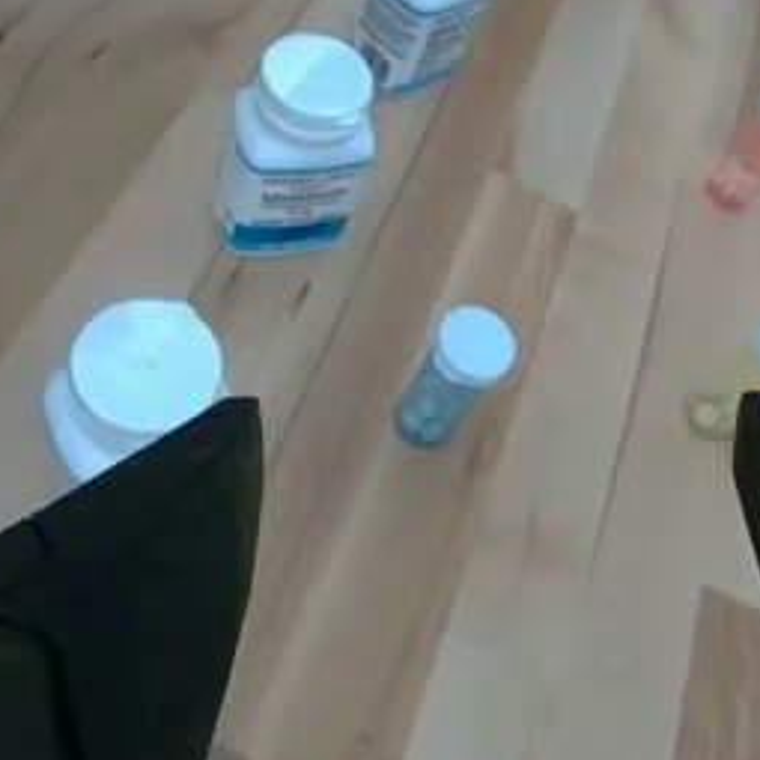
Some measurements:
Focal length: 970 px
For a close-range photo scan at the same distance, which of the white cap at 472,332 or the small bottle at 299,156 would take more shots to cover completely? the small bottle
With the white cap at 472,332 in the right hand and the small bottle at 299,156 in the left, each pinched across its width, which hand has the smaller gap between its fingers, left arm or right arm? right arm
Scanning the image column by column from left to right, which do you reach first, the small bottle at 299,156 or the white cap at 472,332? the small bottle
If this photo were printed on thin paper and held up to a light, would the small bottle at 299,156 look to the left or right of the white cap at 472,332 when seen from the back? right
